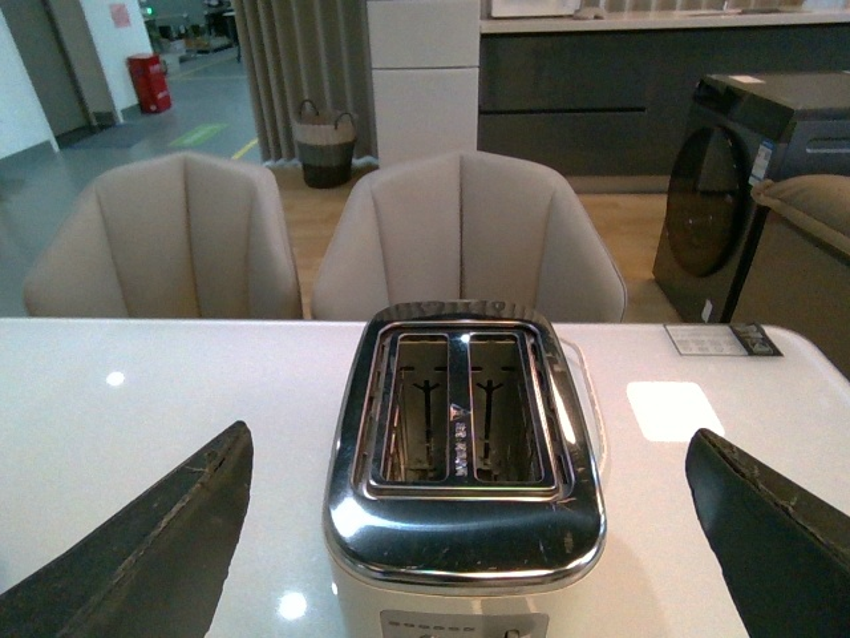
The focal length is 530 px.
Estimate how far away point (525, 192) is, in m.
0.891
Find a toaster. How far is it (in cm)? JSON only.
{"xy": [465, 512], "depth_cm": 27.7}
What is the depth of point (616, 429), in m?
0.602
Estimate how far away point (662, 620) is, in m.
0.416
